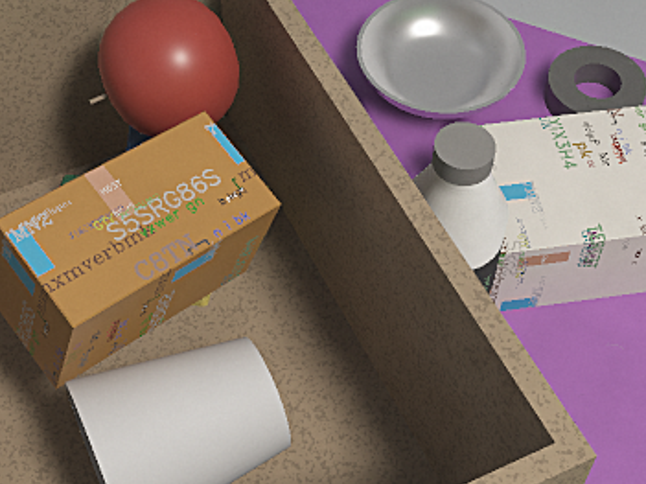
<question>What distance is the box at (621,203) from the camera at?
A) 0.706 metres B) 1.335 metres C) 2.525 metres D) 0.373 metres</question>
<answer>A</answer>
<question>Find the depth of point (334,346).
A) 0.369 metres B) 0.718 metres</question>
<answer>B</answer>
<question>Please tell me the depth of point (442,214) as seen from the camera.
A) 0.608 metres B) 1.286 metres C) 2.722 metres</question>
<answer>A</answer>
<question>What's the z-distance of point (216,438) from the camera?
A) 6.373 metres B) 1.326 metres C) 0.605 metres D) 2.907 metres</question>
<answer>C</answer>
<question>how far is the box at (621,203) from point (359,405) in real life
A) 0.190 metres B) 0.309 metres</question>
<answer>A</answer>
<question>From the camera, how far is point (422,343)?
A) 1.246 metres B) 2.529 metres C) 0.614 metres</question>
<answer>C</answer>
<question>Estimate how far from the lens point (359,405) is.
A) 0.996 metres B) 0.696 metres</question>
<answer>B</answer>
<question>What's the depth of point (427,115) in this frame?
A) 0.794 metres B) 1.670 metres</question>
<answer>A</answer>
